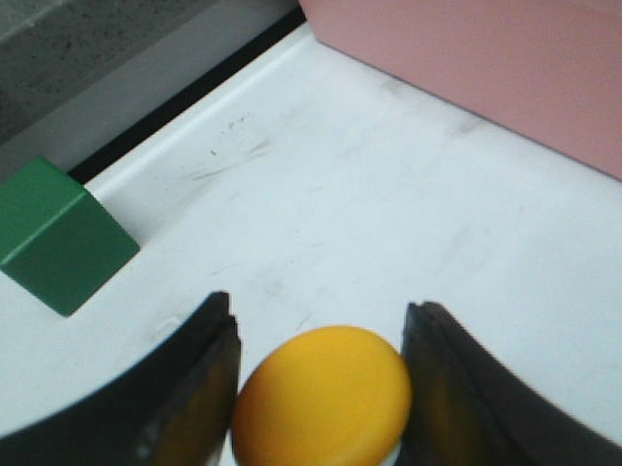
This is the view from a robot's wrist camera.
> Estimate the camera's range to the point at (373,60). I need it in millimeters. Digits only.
314
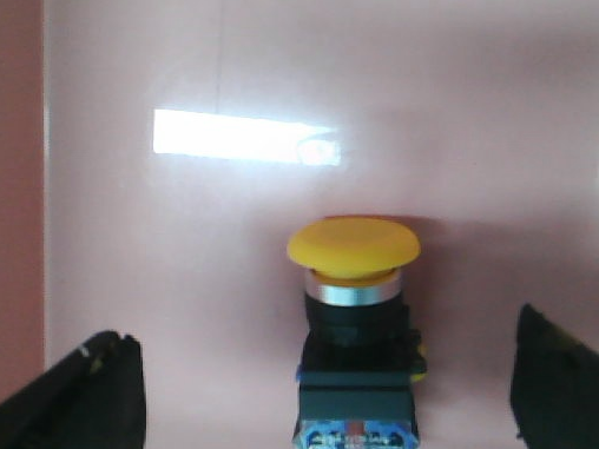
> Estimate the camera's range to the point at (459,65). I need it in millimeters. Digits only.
183
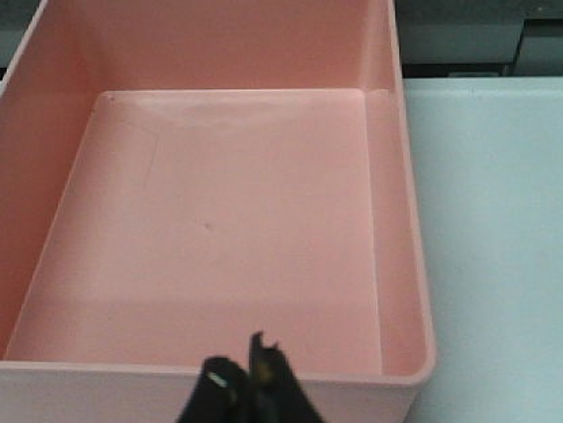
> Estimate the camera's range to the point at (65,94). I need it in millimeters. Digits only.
478
